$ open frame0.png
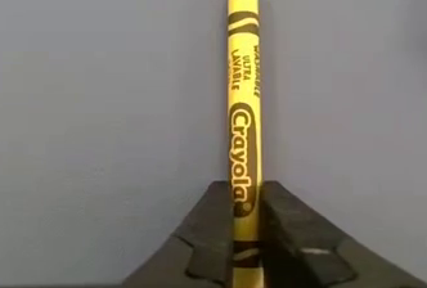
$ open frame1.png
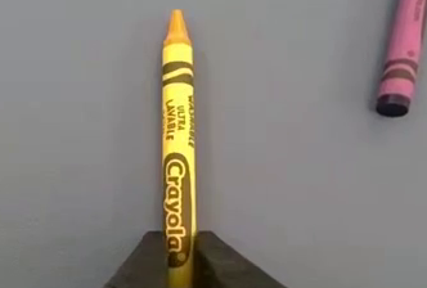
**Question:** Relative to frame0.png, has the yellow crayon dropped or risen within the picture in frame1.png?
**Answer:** dropped

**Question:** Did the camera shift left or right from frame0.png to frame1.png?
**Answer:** right

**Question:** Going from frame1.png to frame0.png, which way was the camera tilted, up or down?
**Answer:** down

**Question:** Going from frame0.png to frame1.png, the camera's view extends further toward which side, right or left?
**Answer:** right

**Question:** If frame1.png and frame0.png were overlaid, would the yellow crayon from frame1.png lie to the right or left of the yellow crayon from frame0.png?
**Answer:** left

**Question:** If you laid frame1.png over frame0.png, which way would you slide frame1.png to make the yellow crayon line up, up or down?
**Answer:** up

